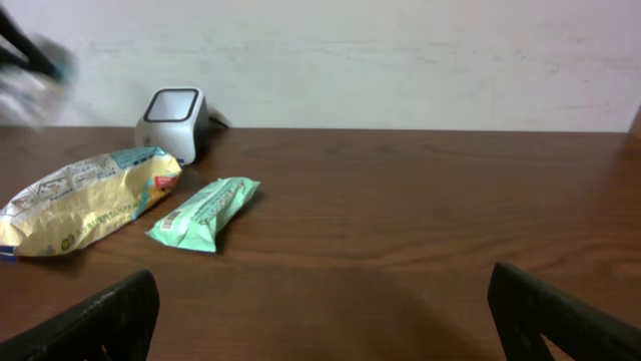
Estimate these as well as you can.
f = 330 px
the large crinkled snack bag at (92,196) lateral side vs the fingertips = left
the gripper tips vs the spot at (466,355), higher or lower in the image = higher
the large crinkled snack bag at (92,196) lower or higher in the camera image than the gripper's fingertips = higher
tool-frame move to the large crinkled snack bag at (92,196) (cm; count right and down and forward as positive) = -24.1, 8.8, 23.2
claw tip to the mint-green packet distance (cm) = 26.9
